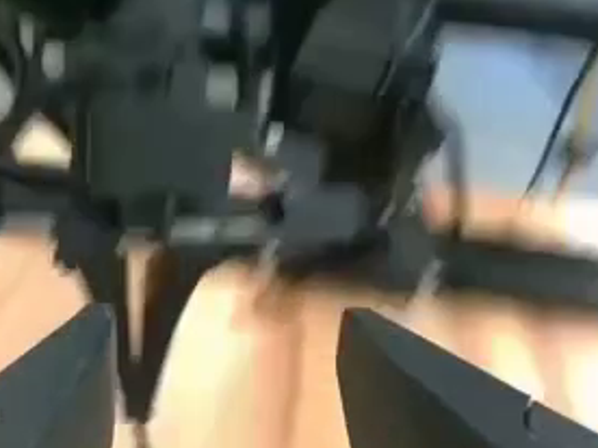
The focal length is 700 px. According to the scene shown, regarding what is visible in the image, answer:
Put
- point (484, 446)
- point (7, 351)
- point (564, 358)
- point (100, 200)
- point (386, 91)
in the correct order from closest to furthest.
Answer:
1. point (484, 446)
2. point (100, 200)
3. point (7, 351)
4. point (386, 91)
5. point (564, 358)

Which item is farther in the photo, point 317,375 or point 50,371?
point 317,375

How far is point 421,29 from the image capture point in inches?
16.94

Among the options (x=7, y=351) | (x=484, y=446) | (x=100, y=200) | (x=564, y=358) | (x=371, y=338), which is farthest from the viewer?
(x=564, y=358)

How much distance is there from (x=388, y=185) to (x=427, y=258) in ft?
0.209

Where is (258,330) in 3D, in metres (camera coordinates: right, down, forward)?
(-0.026, 0.066, 0.435)

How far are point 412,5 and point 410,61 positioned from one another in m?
0.032

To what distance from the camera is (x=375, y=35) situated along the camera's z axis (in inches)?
16.49

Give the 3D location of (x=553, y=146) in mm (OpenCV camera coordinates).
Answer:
(369, -114, 1128)

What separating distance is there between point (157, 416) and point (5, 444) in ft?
1.017

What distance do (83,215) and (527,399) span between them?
0.214 meters

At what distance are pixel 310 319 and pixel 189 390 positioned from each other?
0.106m

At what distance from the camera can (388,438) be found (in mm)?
90

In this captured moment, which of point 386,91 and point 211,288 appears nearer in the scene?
point 386,91

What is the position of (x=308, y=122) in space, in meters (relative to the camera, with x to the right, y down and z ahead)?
(0.004, -0.063, 0.450)

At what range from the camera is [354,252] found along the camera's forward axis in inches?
19.77

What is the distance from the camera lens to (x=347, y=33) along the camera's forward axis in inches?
16.81

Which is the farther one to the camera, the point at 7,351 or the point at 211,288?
the point at 211,288

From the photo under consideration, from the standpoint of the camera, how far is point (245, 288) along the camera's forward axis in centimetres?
47.1

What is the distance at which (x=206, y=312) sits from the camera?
0.442m

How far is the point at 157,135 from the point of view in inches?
9.70

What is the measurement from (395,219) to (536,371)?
5.29 inches

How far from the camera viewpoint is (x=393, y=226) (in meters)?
0.508
